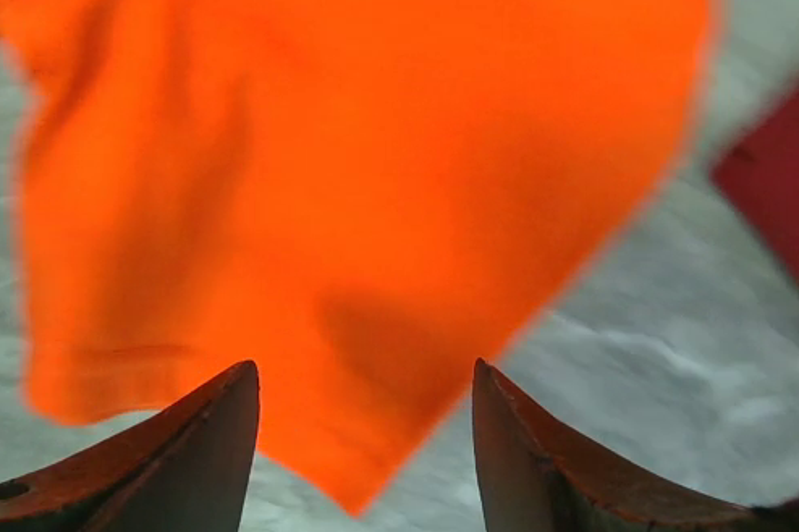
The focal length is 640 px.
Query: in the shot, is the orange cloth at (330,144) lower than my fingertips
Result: No
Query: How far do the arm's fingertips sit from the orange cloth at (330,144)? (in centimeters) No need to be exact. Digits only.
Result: 6
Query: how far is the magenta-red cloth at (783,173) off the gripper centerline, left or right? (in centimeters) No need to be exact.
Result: right 10
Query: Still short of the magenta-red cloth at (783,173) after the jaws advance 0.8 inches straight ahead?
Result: Yes
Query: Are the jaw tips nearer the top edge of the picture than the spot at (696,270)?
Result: No
